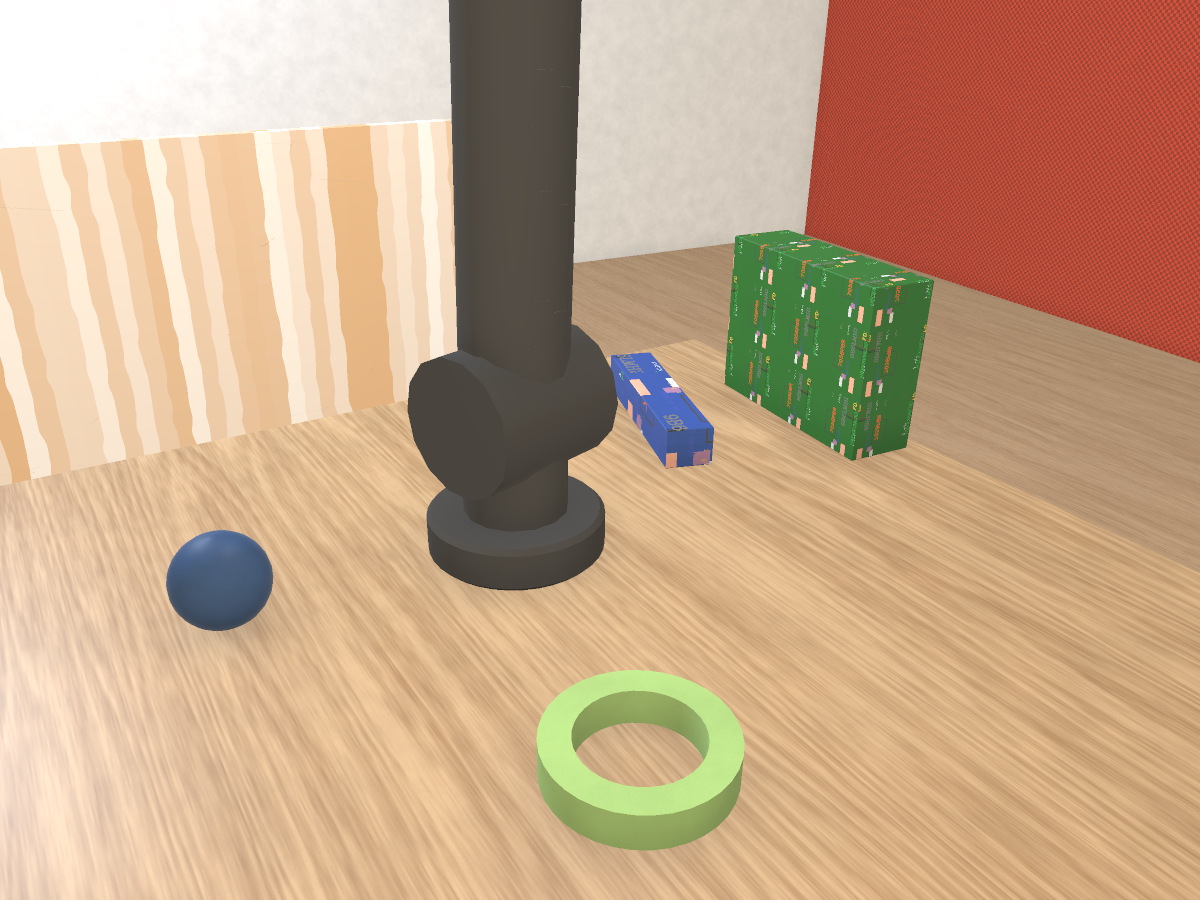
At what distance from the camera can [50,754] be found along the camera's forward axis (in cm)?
55.0

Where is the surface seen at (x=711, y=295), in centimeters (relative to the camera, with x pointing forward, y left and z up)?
(387.7, -44.4, 61.5)

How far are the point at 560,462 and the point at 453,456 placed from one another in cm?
7.9

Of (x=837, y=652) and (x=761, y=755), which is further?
(x=837, y=652)

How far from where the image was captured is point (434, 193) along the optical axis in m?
1.30

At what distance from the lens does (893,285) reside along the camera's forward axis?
84.4 centimetres

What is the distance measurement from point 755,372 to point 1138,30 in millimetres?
3023

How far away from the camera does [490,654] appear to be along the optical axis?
2.092ft

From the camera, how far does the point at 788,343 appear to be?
0.96 meters

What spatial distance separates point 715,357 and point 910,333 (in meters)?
0.31

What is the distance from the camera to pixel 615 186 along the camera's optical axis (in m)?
4.24

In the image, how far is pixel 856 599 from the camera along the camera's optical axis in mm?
701

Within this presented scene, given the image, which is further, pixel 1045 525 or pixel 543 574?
pixel 1045 525

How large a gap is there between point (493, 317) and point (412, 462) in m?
0.29

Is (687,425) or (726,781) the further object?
(687,425)

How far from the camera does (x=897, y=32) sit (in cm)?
409.7

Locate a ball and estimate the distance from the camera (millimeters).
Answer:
(219, 580), 620 millimeters

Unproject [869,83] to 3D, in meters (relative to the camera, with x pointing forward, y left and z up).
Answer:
(4.289, -1.186, 1.613)
